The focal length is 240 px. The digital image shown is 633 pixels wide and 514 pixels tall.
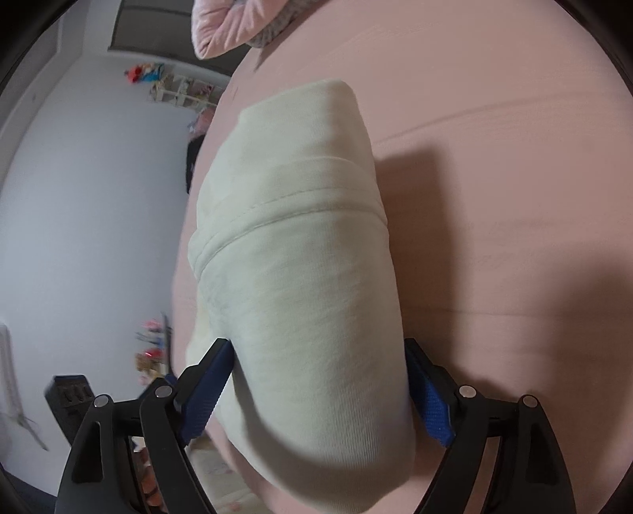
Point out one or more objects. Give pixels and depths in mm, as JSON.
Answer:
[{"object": "bed", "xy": [495, 158], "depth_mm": 70}, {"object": "garment", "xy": [301, 285], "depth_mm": 81}]

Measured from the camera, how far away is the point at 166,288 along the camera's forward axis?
5.877 feet

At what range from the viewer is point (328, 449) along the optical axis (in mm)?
74

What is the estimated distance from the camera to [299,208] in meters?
0.081

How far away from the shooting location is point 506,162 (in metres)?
0.065

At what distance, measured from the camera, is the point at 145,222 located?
65.92 inches

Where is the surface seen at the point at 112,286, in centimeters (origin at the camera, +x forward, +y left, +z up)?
(149.3, 167.7, -7.5)

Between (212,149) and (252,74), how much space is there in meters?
0.242

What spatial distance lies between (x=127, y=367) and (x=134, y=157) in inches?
73.44

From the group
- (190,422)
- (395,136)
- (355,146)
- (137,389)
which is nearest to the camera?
(190,422)

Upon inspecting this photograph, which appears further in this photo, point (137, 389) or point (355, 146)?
point (137, 389)

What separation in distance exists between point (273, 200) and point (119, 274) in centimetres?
216.9

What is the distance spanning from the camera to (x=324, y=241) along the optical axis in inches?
3.20

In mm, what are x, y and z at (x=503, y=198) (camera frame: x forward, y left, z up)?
(68, -71, 30)

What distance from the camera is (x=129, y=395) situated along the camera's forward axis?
1484 mm

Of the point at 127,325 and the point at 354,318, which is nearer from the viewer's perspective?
the point at 354,318

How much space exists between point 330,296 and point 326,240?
19 mm

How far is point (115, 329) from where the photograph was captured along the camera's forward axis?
148.5 centimetres
